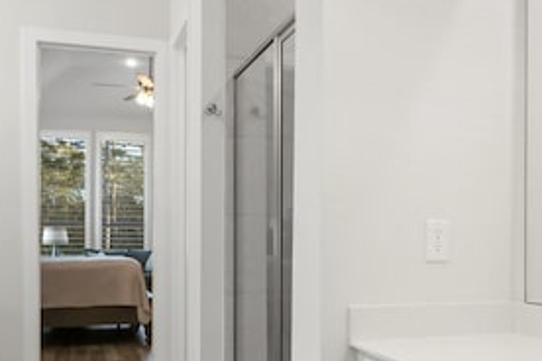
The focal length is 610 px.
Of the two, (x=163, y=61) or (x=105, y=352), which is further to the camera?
(x=105, y=352)

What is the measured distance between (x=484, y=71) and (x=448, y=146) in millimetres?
241

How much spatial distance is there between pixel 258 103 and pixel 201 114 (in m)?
0.47

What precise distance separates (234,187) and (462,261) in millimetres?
1547

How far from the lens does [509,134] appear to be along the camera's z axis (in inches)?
68.7

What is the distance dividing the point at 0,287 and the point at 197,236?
1384 mm

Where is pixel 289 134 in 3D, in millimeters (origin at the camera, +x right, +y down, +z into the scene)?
(72, -172, 2364)

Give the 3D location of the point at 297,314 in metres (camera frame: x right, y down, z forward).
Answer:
(0.07, 0.38, 1.67)

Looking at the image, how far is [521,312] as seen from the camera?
1680 mm

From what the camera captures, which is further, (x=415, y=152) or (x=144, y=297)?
(x=144, y=297)

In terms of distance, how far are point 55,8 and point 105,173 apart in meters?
4.48

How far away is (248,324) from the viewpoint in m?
2.76

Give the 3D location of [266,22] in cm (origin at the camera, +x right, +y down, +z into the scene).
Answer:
(-3, -78, 311)

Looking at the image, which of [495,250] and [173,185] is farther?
[173,185]

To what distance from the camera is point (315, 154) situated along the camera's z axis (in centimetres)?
158

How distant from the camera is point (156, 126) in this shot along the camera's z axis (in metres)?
3.92

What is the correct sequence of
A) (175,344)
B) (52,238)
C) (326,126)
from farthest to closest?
(52,238) → (175,344) → (326,126)

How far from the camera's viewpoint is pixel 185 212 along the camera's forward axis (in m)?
3.52

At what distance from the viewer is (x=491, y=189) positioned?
1.71 metres

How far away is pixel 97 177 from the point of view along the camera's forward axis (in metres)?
7.99

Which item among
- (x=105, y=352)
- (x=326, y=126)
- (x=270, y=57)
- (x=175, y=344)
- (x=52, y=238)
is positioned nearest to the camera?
(x=326, y=126)

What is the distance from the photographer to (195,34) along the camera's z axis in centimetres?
319

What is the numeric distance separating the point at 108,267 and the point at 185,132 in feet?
7.01
